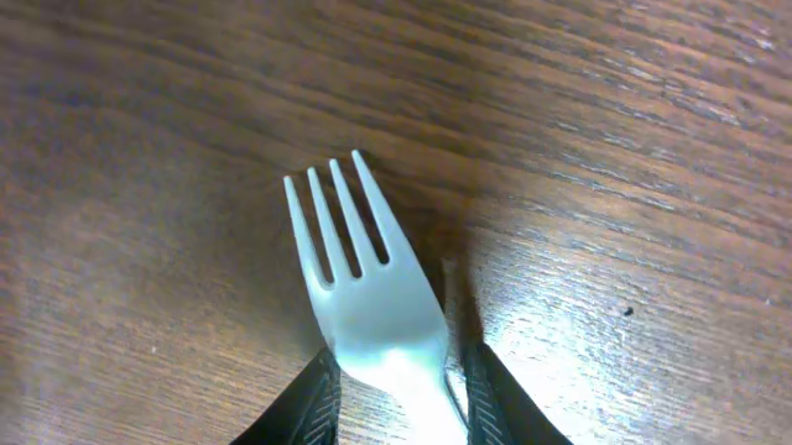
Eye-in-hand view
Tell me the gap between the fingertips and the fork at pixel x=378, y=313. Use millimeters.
16 mm.
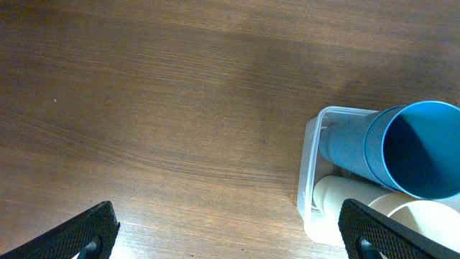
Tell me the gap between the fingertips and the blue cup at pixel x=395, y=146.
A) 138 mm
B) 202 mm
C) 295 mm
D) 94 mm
C
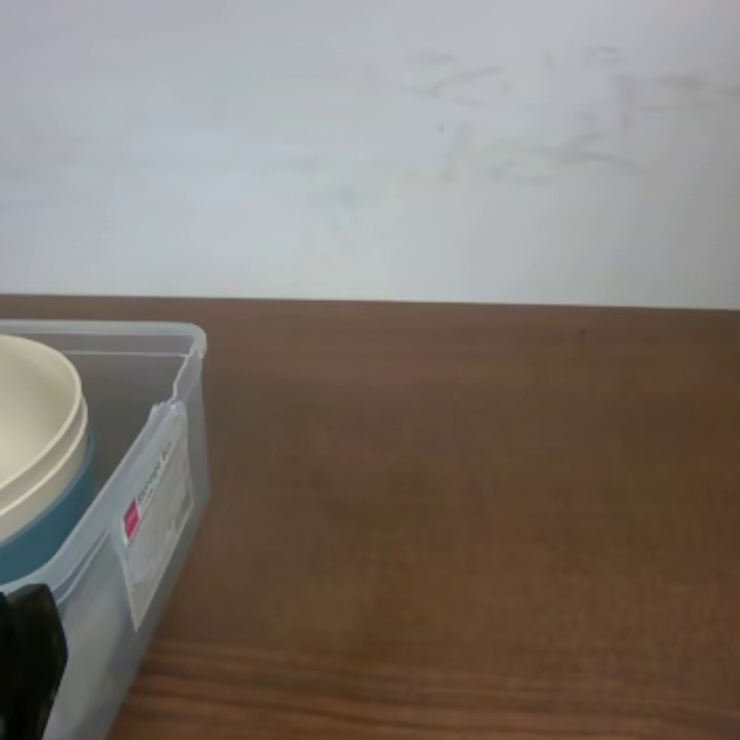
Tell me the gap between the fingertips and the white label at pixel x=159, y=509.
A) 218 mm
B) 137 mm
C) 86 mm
A
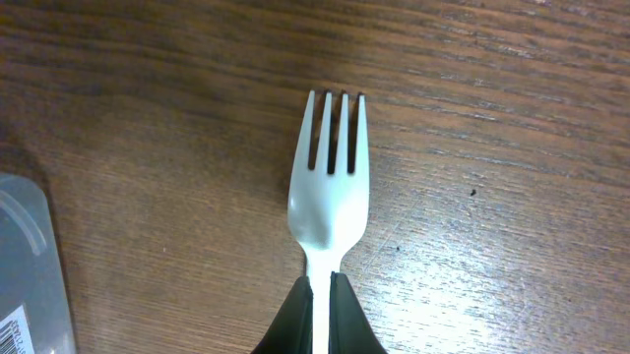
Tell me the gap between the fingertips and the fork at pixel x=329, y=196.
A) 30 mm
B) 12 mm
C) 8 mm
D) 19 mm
A
